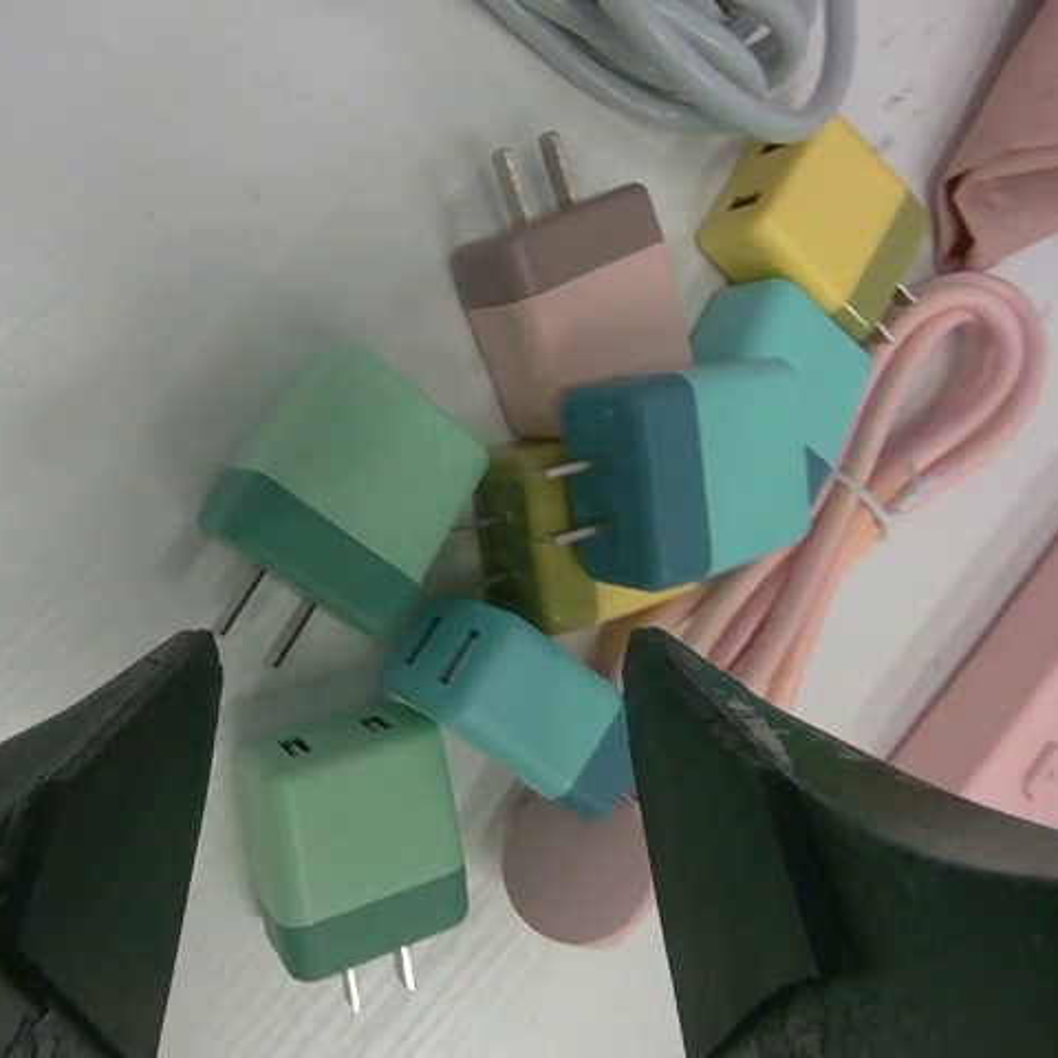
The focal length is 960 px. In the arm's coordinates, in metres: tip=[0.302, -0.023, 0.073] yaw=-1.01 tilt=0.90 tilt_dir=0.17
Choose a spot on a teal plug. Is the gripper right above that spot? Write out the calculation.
Teal plug: pixel (338, 501)
Going straight down, the gripper lands at: (343, 619)
Error right in the picture ~ -0.001 m
Error up in the picture ~ 0.022 m
Picture right, in the arm's axes = (cos(yaw), sin(yaw)) = (cos(-1.01), sin(-1.01)) = (0.532, -0.847)
Picture up, in the arm's axes = (-sin(yaw), cos(yaw)) = (0.847, 0.532)
Move = error right * picture right + error up * picture up = -0.001 * (0.532, -0.847) + 0.022 * (0.847, 0.532) = (0.018, 0.013) m
Goal = tip + move = (0.302, -0.023) + (0.018, 0.013) = (0.320, -0.010) m
Distance to move = sqrt(0.018**2 + 0.013**2) = 0.022 m
Lined up (within 0.02 m)? 0.022 >= 0.02, so no
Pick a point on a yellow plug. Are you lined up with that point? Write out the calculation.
Yellow plug: pixel (818, 221)
Going straight down, the gripper lands at: (343, 619)
Error right in the picture ~ 0.119 m
Error up in the picture ~ 0.086 m
Picture right, in the arm's axes = (cos(yaw), sin(yaw)) = (cos(-1.01), sin(-1.01)) = (0.532, -0.847)
Picture up, in the arm's axes = (-sin(yaw), cos(yaw)) = (0.847, 0.532)
Move = error right * picture right + error up * picture up = 0.119 * (0.532, -0.847) + 0.086 * (0.847, 0.532) = (0.136, -0.055) m
Goal = tip + move = (0.302, -0.023) + (0.136, -0.055) = (0.438, -0.078) m
Distance to move = sqrt(0.136**2 + (-0.055)**2) = 0.147 m
Lined up (within 0.02 m)? 0.147 >= 0.02, so no
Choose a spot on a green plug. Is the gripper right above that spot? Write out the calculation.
Green plug: pixel (344, 781)
Going straight down, the gripper lands at: (343, 619)
Error right in the picture ~ 0.001 m
Error up in the picture ~ -0.032 m
Picture right, in the arm's axes = (cos(yaw), sin(yaw)) = (cos(-1.01), sin(-1.01)) = (0.532, -0.847)
Picture up, in the arm's axes = (-sin(yaw), cos(yaw)) = (0.847, 0.532)
Move = error right * picture right + error up * picture up = 0.001 * (0.532, -0.847) + (-0.032) * (0.847, 0.532) = (-0.027, -0.018) m
Goal = tip + move = (0.302, -0.023) + (-0.027, -0.018) = (0.275, -0.041) m
Distance to move = sqrt((-0.027)**2 + (-0.018)**2) = 0.032 m
Lined up (within 0.02 m)? 0.032 >= 0.02, so no
